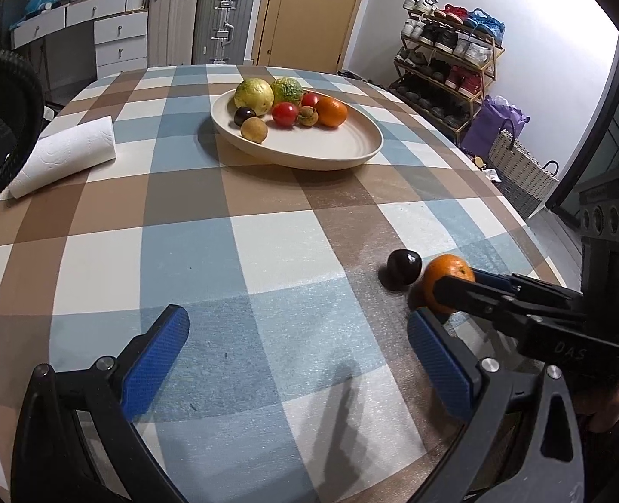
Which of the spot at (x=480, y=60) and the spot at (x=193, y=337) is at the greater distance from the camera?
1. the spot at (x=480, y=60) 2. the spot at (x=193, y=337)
1
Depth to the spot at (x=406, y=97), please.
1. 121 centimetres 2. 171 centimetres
2
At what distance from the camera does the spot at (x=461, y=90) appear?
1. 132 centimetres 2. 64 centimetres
1
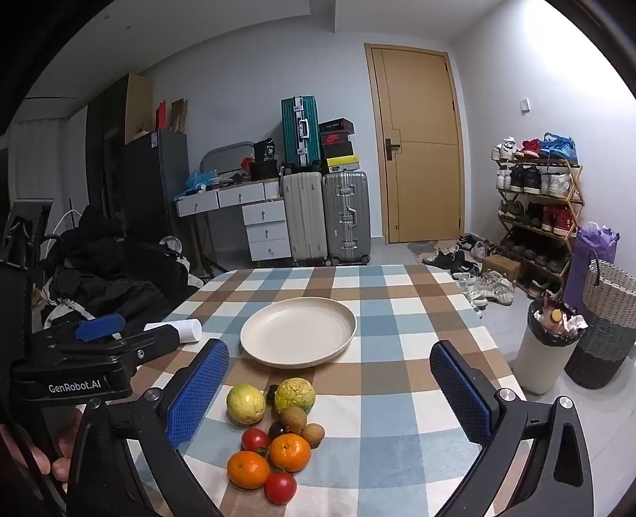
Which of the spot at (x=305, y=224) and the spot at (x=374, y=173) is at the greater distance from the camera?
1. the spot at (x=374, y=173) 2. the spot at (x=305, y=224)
1
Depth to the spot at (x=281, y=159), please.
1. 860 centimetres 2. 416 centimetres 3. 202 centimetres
3
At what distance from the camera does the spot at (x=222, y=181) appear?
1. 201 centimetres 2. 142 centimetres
1
